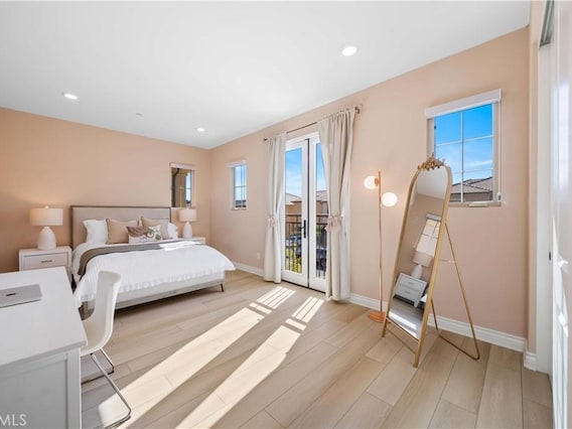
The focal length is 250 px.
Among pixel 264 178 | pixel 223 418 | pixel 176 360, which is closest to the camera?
pixel 223 418

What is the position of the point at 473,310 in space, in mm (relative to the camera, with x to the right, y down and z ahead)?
(1704, 879, 2351)

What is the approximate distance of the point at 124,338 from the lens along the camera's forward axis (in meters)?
2.23

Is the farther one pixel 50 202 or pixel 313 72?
pixel 50 202

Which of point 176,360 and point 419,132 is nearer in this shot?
point 176,360

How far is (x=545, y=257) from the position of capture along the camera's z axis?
1.80 metres

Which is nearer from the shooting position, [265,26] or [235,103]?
[265,26]

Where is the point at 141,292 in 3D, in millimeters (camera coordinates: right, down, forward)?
(-1723, 927, 2828)

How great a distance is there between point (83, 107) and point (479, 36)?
15.6ft

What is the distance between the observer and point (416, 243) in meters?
2.22

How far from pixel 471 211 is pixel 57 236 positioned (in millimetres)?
5647

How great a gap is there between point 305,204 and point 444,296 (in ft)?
6.85

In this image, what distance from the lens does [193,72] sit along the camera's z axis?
263 centimetres

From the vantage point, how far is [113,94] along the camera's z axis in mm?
3059

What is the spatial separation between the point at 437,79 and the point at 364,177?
47.1 inches

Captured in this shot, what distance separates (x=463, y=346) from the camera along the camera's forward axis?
2221 mm

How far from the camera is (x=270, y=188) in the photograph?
4.16m

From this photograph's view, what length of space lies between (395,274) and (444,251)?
58 cm

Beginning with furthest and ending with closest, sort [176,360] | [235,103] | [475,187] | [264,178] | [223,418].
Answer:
1. [264,178]
2. [235,103]
3. [475,187]
4. [176,360]
5. [223,418]

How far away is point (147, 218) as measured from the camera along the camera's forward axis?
4.67 meters

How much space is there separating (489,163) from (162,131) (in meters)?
4.83

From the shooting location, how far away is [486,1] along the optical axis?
1880 mm

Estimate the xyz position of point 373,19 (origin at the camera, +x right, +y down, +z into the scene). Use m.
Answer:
(0.68, -1.54, 1.99)
